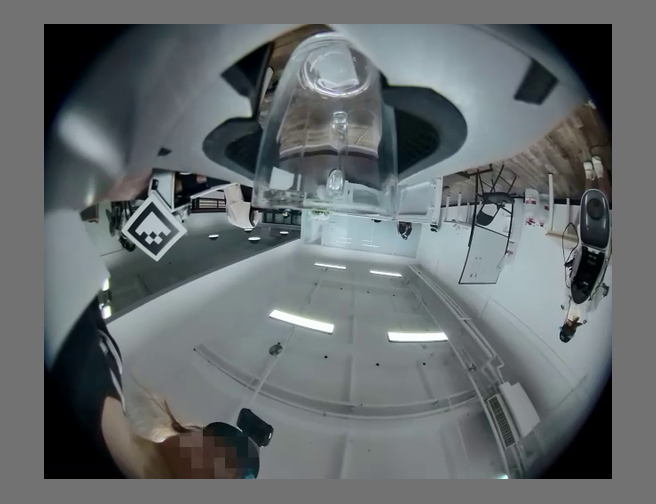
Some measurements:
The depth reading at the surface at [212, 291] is 2.22 m.
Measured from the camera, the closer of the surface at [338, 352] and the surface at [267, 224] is the surface at [338, 352].
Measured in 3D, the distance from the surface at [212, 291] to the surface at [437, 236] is 7.07 m.
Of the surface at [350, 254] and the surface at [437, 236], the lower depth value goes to the surface at [437, 236].
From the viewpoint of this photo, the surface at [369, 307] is 4.41 m away.
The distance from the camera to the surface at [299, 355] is 2.41 m.
